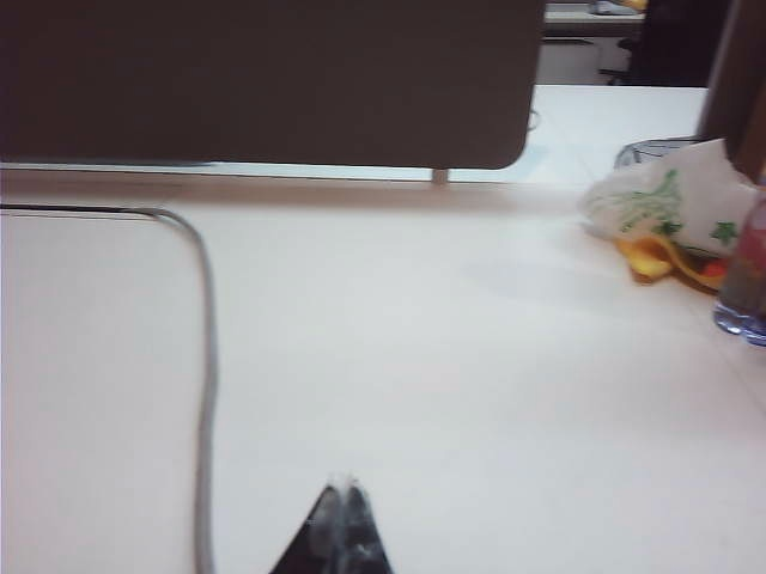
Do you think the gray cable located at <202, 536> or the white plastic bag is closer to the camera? The gray cable is in front.
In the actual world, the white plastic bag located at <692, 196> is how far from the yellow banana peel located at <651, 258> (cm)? Roughly 6.3 centimetres.
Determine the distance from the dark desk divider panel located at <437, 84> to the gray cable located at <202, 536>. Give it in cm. Best guess: 53.0 centimetres.
